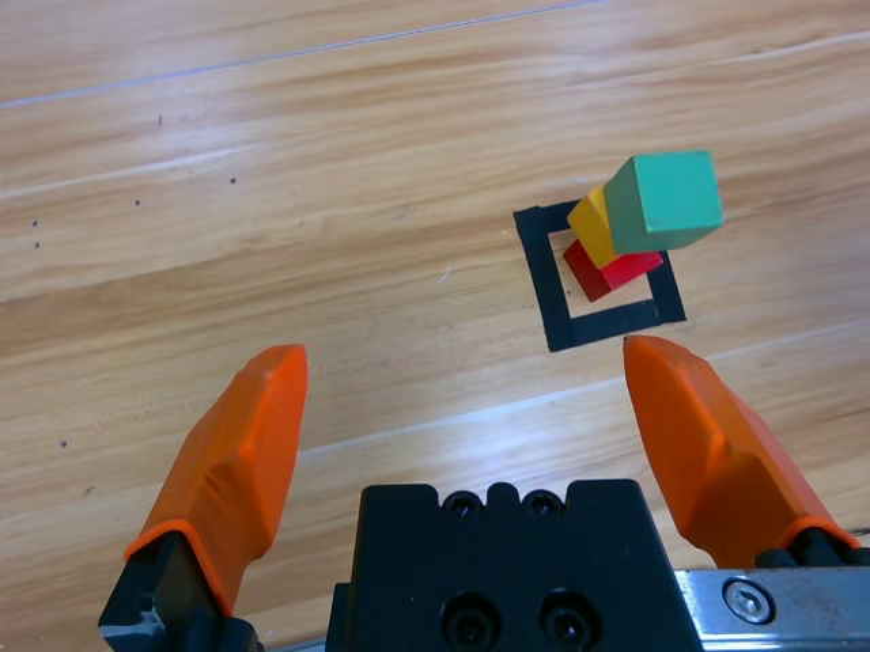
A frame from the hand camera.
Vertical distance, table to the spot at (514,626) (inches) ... 12
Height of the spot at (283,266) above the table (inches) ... 0
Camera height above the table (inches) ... 14
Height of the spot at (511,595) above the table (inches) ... 12
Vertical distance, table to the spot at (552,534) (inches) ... 11
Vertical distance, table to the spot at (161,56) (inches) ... 0
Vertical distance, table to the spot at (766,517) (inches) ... 11
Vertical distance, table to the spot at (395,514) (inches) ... 11
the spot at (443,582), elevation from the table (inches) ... 11
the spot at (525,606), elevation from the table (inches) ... 12
